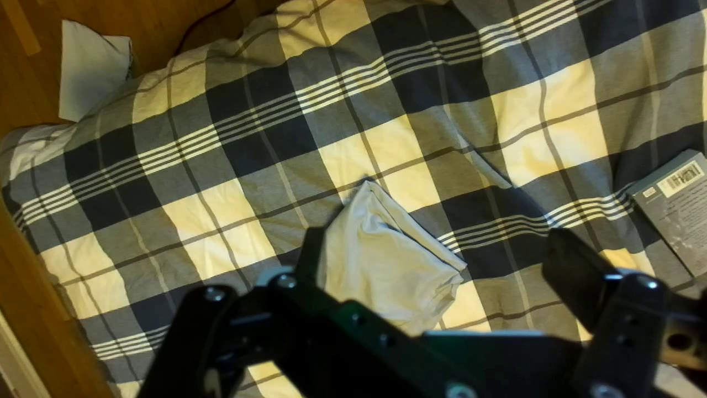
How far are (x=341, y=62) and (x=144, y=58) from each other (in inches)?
35.78

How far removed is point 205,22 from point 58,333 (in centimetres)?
89.8

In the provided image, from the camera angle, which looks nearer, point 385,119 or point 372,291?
point 385,119

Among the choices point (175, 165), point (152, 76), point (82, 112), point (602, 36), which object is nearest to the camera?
point (602, 36)

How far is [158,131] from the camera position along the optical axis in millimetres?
718

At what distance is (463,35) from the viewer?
1.966 feet

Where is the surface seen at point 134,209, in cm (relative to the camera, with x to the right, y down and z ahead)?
(-40.8, 1.7, 75.0)

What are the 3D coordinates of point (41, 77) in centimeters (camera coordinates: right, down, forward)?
(-102.9, -40.2, 132.9)

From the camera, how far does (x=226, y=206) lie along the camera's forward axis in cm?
72.5

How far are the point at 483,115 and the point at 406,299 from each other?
13.07 inches

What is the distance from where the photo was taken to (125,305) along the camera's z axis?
2.633 ft

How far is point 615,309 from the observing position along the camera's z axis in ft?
0.313

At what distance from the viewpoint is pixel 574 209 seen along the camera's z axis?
2.127ft

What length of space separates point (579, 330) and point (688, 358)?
0.677 meters

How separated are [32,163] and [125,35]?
25.16 inches

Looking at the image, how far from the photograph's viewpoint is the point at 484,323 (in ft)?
2.376

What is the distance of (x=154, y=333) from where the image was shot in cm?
80.1

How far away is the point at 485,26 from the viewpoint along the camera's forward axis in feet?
1.936

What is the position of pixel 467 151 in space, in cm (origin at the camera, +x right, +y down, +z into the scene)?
(17.5, -7.7, 63.2)

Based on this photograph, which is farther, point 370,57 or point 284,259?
point 284,259

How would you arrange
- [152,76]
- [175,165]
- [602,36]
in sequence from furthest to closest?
1. [152,76]
2. [175,165]
3. [602,36]

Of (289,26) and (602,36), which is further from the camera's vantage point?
(289,26)

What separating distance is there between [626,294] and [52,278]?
0.995 m
